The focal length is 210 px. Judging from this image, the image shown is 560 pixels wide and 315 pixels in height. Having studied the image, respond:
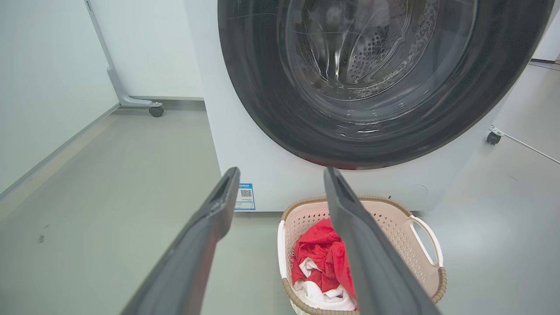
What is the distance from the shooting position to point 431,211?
2.241 ft

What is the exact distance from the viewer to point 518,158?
935 mm

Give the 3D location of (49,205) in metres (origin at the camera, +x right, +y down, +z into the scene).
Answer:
(-0.724, 0.121, 0.628)

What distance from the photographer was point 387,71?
40.2 centimetres

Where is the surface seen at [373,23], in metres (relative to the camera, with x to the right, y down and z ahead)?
(0.154, -0.239, 0.346)

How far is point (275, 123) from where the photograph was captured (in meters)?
0.41

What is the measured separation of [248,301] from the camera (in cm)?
47.1

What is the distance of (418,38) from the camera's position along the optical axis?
0.36 m

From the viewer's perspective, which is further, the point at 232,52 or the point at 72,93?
the point at 72,93

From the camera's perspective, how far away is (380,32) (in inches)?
14.00

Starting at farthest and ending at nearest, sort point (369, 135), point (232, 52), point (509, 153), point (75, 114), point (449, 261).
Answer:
point (509, 153)
point (75, 114)
point (449, 261)
point (369, 135)
point (232, 52)

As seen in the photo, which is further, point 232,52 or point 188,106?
point 188,106

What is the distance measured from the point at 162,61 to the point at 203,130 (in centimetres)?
32.0

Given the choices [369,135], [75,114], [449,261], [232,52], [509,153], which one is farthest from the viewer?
[509,153]

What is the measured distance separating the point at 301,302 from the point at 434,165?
0.44 meters

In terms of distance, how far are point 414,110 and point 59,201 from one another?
1020mm

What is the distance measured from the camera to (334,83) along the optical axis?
1.344 ft

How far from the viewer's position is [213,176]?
0.77 m

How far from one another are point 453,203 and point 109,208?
3.673 ft

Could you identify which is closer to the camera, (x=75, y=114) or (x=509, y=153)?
(x=75, y=114)

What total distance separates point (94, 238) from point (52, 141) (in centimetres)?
38.0

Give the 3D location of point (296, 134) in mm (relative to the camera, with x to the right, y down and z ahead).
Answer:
(32, -63, 420)

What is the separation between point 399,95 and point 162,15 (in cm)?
85.8
